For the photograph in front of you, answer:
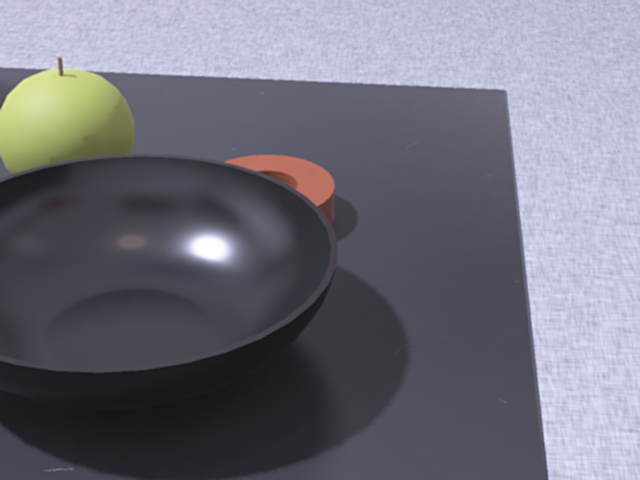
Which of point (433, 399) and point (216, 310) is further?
point (216, 310)

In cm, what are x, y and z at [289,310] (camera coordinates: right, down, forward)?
(-1.3, 3.1, 56.6)

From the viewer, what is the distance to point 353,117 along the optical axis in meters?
0.788

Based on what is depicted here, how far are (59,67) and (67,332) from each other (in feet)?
0.524

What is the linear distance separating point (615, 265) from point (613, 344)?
0.253 metres

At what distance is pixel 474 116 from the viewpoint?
2.598 ft

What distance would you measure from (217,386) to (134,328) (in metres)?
0.086

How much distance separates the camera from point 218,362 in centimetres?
48.7

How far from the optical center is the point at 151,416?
52.8 cm

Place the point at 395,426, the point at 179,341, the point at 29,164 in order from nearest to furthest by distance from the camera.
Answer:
the point at 395,426 → the point at 179,341 → the point at 29,164

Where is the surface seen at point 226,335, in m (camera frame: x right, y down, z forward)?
(-0.041, 0.042, 0.572)

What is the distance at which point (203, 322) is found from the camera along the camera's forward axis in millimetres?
582

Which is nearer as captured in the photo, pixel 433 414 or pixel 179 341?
pixel 433 414

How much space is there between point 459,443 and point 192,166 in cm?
19.9

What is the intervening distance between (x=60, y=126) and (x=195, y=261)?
102 mm

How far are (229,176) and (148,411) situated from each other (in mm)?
138

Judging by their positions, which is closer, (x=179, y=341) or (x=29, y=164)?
(x=179, y=341)

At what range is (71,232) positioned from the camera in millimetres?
621

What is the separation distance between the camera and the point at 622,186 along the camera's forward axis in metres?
2.546

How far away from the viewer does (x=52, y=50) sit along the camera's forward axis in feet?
10.282

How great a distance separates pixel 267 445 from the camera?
51.3cm

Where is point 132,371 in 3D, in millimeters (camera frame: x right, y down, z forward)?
(-68, 48, 475)

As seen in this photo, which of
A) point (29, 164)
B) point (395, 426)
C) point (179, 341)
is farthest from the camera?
point (29, 164)
